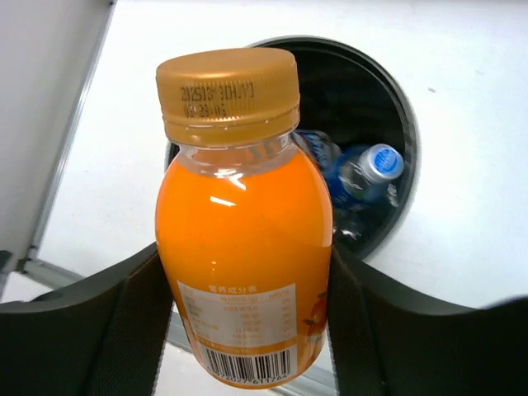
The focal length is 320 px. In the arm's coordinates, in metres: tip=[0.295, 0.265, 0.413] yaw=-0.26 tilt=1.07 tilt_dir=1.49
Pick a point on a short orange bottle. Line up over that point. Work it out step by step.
Short orange bottle: pixel (244, 239)
Where the gripper would land: (250, 238)
Error right in the picture ≈ 0.017 m
Error up in the picture ≈ -0.003 m
Picture right, in the arm's axes = (cos(yaw), sin(yaw)) = (cos(-0.26), sin(-0.26)) = (0.966, -0.257)
Picture up, in the arm's axes = (-sin(yaw), cos(yaw)) = (0.257, 0.966)
Move = error right · picture right + error up · picture up = 0.017 · (0.966, -0.257) + (-0.003) · (0.257, 0.966) = (0.016, -0.007) m
New position = tip + move = (0.295, 0.265) + (0.016, -0.007) = (0.311, 0.258) m
Length of the move = √(0.016² + (-0.007)²) = 0.017 m
Lined up already (within 0.02 m)? 0.017 < 0.02, so yes
